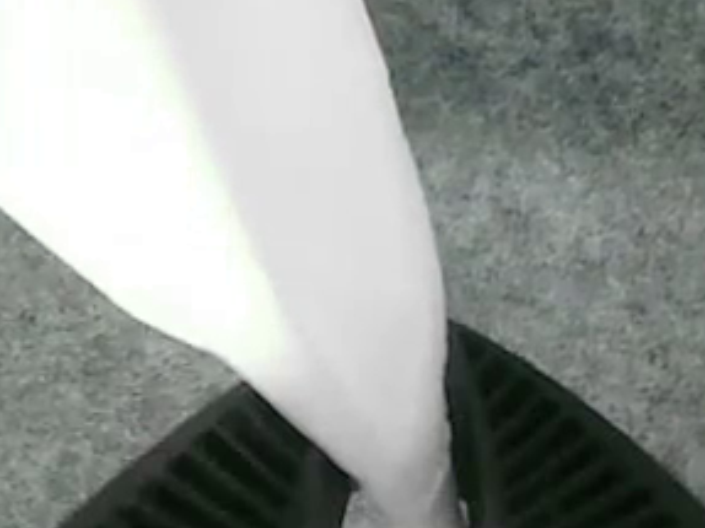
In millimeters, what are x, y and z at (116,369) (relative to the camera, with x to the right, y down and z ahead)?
(-41, 18, 203)

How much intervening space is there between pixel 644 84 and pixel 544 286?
0.129 ft

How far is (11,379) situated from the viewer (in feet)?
0.672

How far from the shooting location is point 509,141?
0.182m

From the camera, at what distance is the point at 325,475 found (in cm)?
11.4

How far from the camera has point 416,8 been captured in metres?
0.174

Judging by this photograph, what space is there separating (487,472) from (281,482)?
20 millimetres

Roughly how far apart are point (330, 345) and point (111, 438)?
3.89 inches

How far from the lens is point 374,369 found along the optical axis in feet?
0.403

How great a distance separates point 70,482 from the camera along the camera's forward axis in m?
0.213

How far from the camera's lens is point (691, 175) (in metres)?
0.182

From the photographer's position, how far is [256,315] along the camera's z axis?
4.73 inches

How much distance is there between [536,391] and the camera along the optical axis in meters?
0.119

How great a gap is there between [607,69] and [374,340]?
76 millimetres

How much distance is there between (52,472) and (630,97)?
0.403 feet

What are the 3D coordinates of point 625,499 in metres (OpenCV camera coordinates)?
(0.025, 0.021, 0.100)

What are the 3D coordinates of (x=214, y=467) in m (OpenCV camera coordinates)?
(-0.013, 0.019, 0.108)
